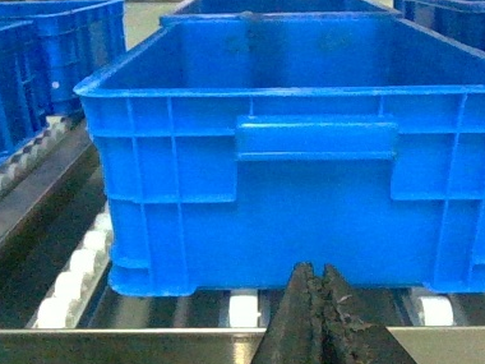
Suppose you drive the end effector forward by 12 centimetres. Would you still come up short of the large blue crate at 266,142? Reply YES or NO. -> YES.
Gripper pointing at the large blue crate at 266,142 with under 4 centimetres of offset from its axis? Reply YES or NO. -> NO.
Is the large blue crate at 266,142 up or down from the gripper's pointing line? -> Down.
